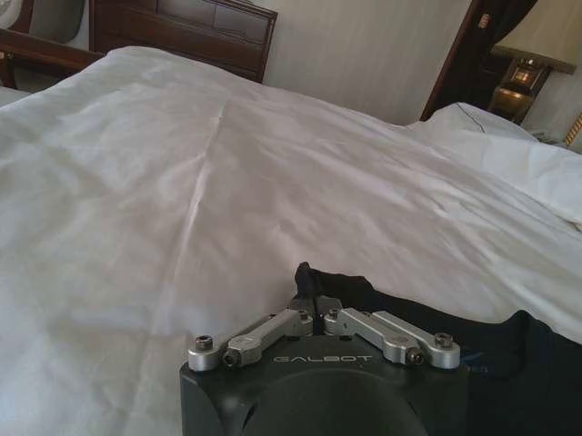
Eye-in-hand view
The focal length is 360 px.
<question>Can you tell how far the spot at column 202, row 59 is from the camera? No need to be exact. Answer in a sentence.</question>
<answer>The spot at column 202, row 59 has a depth from the camera of 245 cm.</answer>
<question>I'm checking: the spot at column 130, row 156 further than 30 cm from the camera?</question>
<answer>yep</answer>
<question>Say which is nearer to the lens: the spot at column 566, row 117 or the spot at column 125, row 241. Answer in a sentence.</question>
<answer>Of the spot at column 566, row 117 and the spot at column 125, row 241, the shallower in depth is the spot at column 125, row 241.</answer>
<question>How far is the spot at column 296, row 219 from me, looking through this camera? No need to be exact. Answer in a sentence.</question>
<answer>The scene depth at the spot at column 296, row 219 is 42 cm.</answer>
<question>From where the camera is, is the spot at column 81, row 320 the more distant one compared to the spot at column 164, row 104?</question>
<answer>nope</answer>
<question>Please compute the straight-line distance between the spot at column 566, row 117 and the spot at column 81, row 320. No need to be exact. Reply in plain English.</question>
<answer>Straight-line distance, the spot at column 566, row 117 to the spot at column 81, row 320: 247 cm.</answer>
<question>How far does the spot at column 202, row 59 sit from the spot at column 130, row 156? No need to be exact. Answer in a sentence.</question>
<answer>The actual distance between the spot at column 130, row 156 and the spot at column 202, row 59 is close to 230 cm.</answer>
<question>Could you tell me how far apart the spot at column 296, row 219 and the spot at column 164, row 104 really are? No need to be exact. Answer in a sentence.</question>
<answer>The Euclidean distance from the spot at column 296, row 219 to the spot at column 164, row 104 measures 40 cm.</answer>
